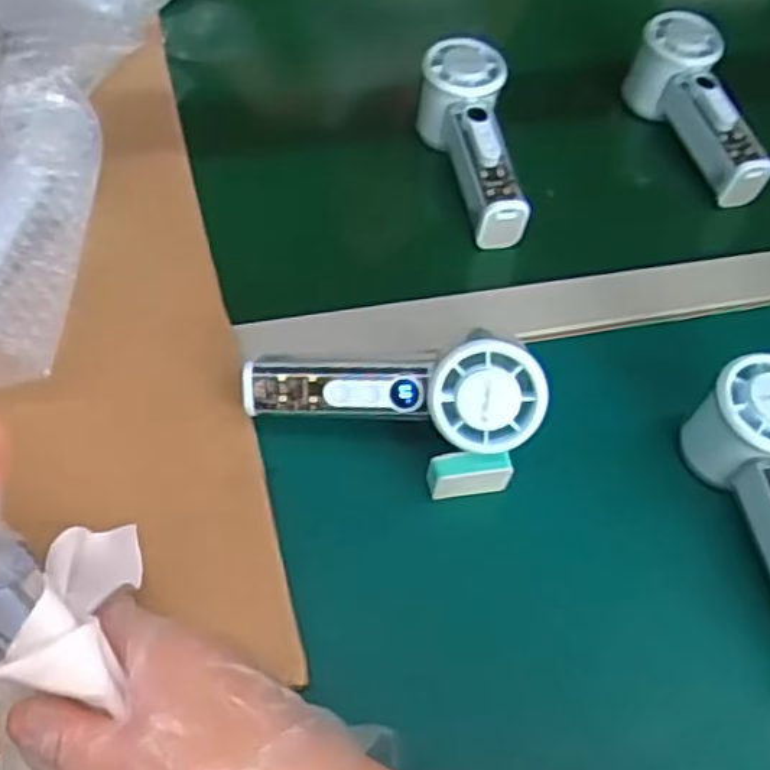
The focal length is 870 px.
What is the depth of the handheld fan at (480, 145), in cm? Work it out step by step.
Endpoints: (452, 37), (487, 251)
True size ~ 15.0 cm
Size in pixels = sqrt((487 - 452)**2 + (251 - 37)**2) = 217 px
Distance = focal length * true size / size in pixels = 870 * 15.0 / 217 = 60.1 cm
